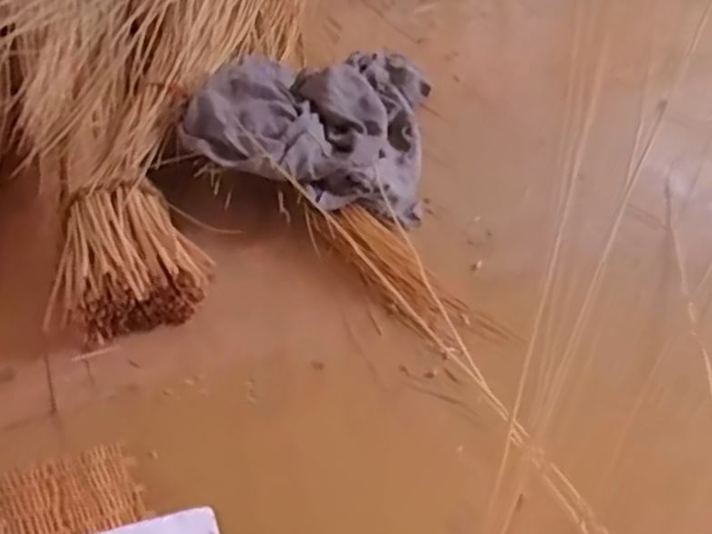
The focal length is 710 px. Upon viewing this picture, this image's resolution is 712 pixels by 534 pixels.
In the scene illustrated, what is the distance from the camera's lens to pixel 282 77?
1.84m

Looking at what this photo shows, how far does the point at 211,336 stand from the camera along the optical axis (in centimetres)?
128.0

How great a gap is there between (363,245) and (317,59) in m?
0.98

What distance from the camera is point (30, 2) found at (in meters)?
2.06

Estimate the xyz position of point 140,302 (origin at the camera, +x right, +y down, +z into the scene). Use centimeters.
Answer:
(-36.6, 6.0, 121.0)

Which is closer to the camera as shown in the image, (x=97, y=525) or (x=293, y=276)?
(x=97, y=525)

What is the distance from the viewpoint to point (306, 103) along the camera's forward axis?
1.65 metres

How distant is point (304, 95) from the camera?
5.487ft

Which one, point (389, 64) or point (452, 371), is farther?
point (389, 64)

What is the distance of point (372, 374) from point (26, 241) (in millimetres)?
709

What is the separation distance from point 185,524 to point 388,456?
14.14 inches

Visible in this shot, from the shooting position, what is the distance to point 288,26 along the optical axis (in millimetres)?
2346

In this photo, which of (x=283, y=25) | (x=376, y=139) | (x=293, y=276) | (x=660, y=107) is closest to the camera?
(x=293, y=276)

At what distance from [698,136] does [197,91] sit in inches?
51.21

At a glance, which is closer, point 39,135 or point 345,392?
point 345,392

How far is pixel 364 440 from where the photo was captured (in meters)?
1.20

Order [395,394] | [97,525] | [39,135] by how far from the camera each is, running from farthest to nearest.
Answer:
1. [39,135]
2. [395,394]
3. [97,525]

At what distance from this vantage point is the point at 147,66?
179.1 cm

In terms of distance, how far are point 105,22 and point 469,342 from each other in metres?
1.43

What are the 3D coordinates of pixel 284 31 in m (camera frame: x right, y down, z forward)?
(-0.229, -0.759, 2.292)

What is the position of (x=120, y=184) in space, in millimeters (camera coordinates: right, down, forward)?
(-447, -157, 1354)

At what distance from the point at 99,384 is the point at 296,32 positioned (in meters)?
1.52

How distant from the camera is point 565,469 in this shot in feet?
3.33
